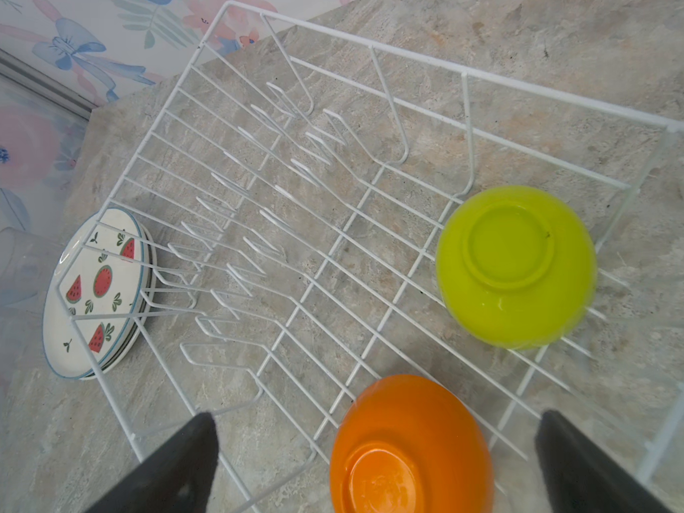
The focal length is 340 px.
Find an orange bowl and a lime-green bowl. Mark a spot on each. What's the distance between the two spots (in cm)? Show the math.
Orange bowl: at (411, 468), depth ≈ 19.5 cm
Lime-green bowl: at (515, 250), depth ≈ 20.2 cm
Offset across the image ≈ 13.3 cm
Depth offset = 20.2 − 19.5 = 0.7 cm
Straight-line distance = √(offset across the image² + depth offset²) = √(13.3² + 0.7²) = 13.3 cm
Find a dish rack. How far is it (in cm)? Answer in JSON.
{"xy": [294, 192], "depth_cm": 39.8}
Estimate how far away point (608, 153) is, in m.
0.272
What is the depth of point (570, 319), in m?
0.208
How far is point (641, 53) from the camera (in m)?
0.282
